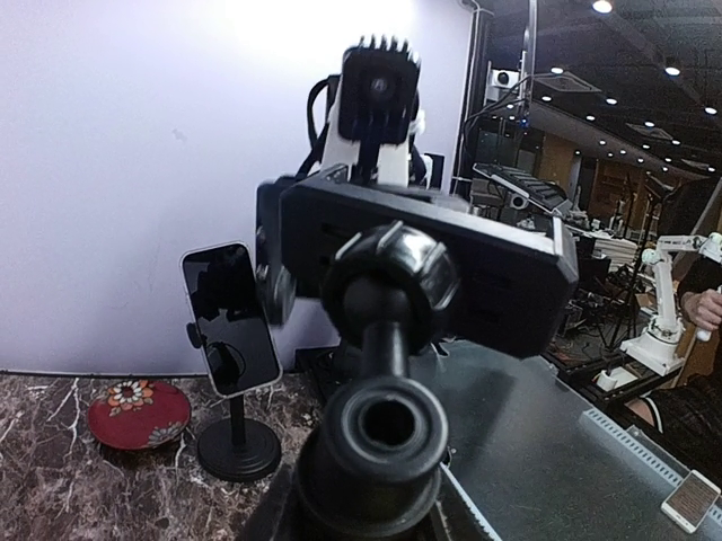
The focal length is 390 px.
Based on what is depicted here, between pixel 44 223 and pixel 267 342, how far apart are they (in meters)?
0.462

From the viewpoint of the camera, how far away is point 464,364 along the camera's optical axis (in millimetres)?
757

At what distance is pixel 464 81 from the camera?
0.660 meters

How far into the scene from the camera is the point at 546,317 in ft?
0.244

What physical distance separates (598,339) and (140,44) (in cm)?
351.8

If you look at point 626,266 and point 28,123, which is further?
point 626,266

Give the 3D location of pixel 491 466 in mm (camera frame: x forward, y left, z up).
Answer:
(483, -200, -277)

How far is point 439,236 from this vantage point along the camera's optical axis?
7.9 centimetres

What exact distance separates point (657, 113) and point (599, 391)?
523.0 centimetres

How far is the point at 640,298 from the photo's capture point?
343.7 cm

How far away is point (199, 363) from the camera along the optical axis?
2.199 feet

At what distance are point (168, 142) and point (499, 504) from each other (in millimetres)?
702

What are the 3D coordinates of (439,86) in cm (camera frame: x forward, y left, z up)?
(65.1, -16.2, 34.6)

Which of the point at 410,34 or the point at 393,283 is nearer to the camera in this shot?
the point at 393,283

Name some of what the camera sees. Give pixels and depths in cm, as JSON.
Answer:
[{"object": "red bowl", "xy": [138, 411], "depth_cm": 48.2}]

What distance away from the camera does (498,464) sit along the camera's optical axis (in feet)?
1.591

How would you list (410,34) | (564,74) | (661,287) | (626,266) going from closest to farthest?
(410,34)
(661,287)
(626,266)
(564,74)

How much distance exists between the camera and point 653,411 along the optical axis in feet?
2.104
